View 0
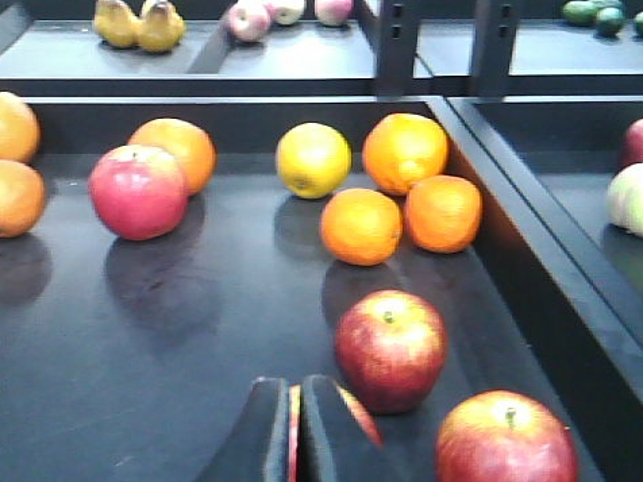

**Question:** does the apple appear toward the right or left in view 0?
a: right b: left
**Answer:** a: right

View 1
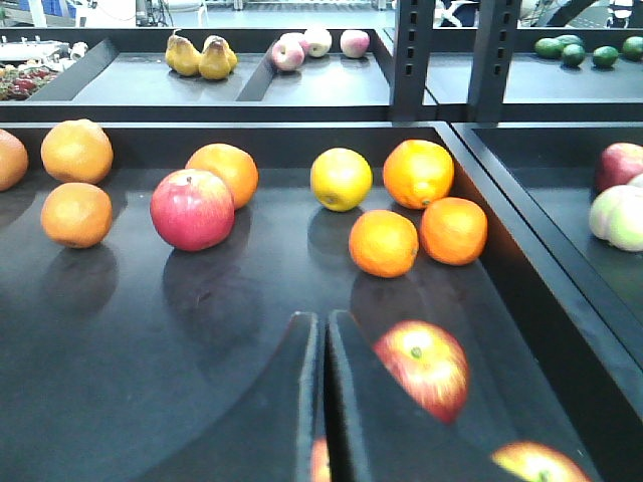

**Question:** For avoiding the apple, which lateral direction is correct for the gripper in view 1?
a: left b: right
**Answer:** b: right

